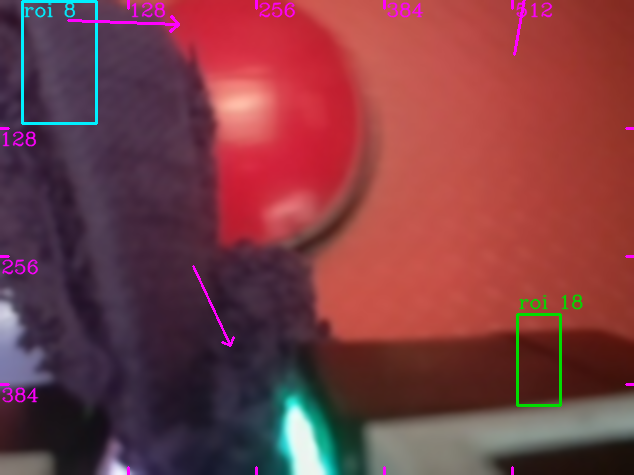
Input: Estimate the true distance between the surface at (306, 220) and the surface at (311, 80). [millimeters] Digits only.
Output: 36
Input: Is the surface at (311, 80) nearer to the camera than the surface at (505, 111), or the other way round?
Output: surface at (311, 80)
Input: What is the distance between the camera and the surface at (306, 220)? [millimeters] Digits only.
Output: 151
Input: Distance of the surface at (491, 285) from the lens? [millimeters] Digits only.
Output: 190
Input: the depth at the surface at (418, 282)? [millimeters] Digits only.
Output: 187
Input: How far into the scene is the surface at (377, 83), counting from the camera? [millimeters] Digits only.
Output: 189
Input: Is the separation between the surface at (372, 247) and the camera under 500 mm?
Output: yep
